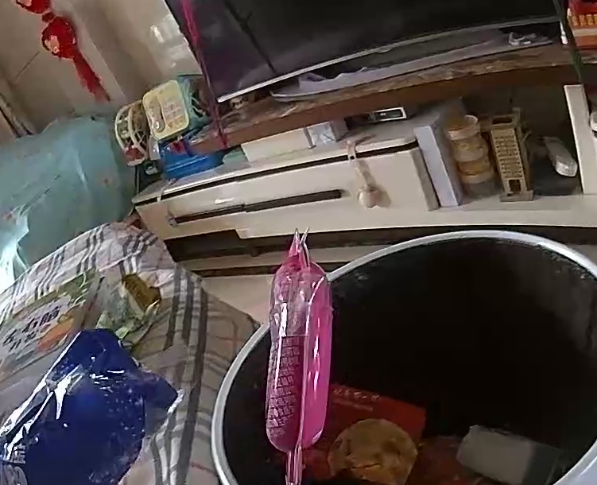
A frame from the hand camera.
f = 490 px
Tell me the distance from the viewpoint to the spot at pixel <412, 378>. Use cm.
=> Maybe 30.4 cm.
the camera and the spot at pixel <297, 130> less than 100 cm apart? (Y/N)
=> N
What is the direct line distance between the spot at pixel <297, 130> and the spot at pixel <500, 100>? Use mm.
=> Close to 546 mm.
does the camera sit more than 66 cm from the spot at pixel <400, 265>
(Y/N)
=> N
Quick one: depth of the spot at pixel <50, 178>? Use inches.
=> Looks like 69.0 in.
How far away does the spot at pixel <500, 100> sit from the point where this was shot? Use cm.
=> The spot at pixel <500, 100> sits about 116.4 cm away.
